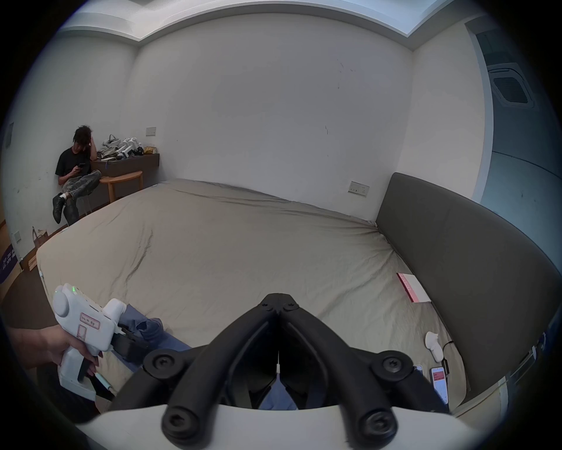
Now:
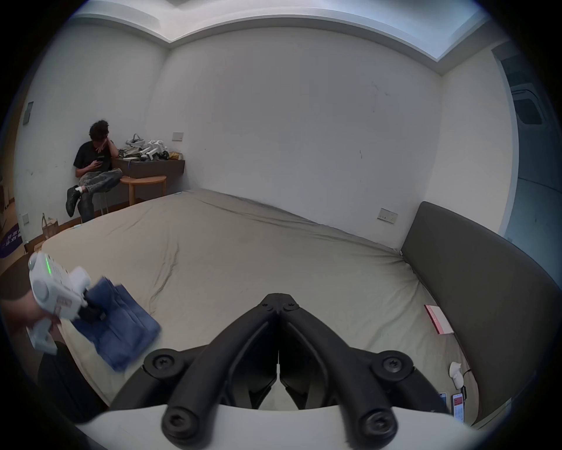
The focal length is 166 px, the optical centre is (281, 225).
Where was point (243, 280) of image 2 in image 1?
[208, 254]
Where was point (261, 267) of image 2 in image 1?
[226, 242]
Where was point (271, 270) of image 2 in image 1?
[234, 244]
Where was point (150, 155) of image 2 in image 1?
[126, 152]
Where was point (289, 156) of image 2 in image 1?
[256, 138]
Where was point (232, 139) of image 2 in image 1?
[201, 128]
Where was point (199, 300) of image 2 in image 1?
[168, 273]
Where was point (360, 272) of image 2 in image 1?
[326, 242]
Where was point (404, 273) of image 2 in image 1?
[377, 243]
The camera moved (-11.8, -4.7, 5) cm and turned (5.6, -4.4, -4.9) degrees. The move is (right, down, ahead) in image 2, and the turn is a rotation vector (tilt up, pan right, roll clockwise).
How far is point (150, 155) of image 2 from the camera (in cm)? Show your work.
In image 1: (126, 152)
Lens distortion: too large to triangulate
Depth by eye ≈ 111.2 cm
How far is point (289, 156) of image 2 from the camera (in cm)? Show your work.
In image 1: (256, 138)
Lens distortion: too large to triangulate
Depth by eye ≈ 126.5 cm
